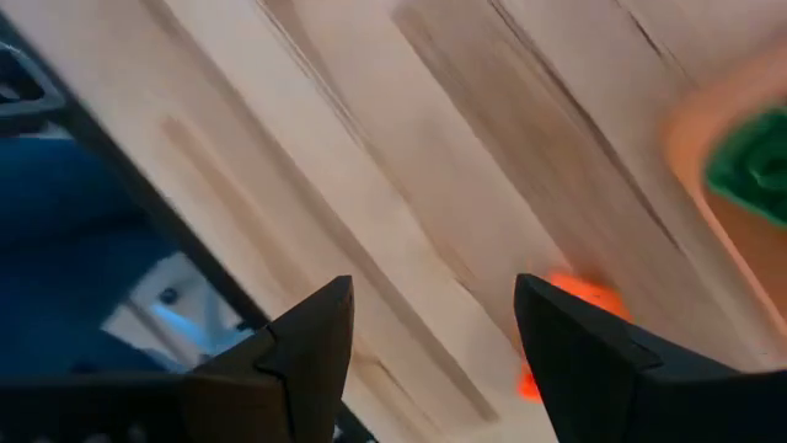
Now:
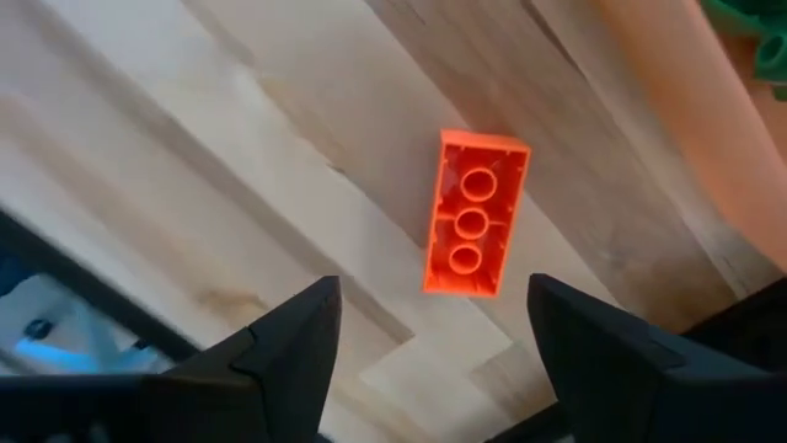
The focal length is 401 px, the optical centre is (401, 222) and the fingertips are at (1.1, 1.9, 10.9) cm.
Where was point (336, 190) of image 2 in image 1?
[458, 297]
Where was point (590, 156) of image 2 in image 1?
[678, 310]
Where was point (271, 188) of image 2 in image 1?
[408, 287]
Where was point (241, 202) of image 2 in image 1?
[384, 292]
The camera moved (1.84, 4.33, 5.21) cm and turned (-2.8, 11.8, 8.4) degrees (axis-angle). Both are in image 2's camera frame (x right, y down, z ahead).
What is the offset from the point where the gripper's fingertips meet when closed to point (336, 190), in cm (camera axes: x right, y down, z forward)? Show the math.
In image 1: (458, 297)
Lens distortion: small
Corrected for the turn = (458, 297) rotated by (2.8, -11.8, -8.4) degrees = (384, 273)
Parallax in y = 273 − 190 = 83 px
Pixels from centre = 273 − 222 = 51 px
Depth = (focal length × move down − pixels from centre × move ahead) ÷ parallax = (401 × 4.33 − 51 × 5.21) ÷ 83 = (1736.33 − 265.71) ÷ 83 = 1470.62 ÷ 83 = 17.7 cm
Right of the camera = (x − centre x) × depth ÷ focal length = (336 − 401) × 17.7 ÷ 401 = -2.9 cm
Down from the camera = (y − centre y) × depth ÷ focal length = (190 − 222) × 17.7 ÷ 401 = -1.4 cm
From the fingertips = (right, down, depth) − fingertips = (-2.9, -1.4, 17.7) − (1.1, 1.9, 10.9) = (-4.0, -3.3, 6.8) cm
Is that point where the fingertips would close? no
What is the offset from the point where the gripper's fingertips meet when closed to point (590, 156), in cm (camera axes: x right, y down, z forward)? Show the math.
In image 1: (678, 310)
Lens distortion: small
Corrected for the turn = (678, 310) rotated by (2.8, -11.8, -8.4) degrees = (576, 250)
Parallax in y = 250 − 156 = 94 px
Pixels from centre = 250 − 222 = 28 px
Depth = (focal length × move down − pixels from centre × move ahead) ÷ parallax = (401 × 4.33 − 28 × 5.21) ÷ 94 = (1736.33 − 145.88) ÷ 94 = 1590.45 ÷ 94 = 16.9 cm
Right of the camera = (x − centre x) × depth ÷ focal length = (590 − 401) × 16.9 ÷ 401 = 8.0 cm
Down from the camera = (y − centre y) × depth ÷ focal length = (156 − 222) × 16.9 ÷ 401 = -2.8 cm
From the fingertips = (right, down, depth) − fingertips = (8.0, -2.8, 16.9) − (1.1, 1.9, 10.9) = (6.9, -4.7, 6.0) cm
Is that point where the fingertips would close? no
